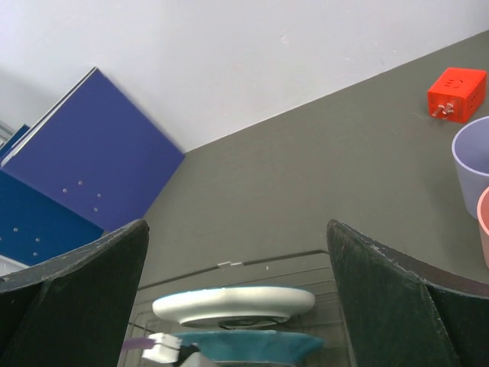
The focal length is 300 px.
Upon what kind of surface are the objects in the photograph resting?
The objects are resting on a plain, dark grey, flat surface.
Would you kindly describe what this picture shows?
The picture shows two black gripper fingers above a rack holding a white and a teal dish, with a blue panel-like object to the left and a red block and two cups to the right.
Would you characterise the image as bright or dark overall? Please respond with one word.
Bright
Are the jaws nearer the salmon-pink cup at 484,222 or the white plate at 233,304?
closer: the white plate
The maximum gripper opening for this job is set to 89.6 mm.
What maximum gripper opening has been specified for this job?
The specified maximum gripper opening is 89.6 mm.
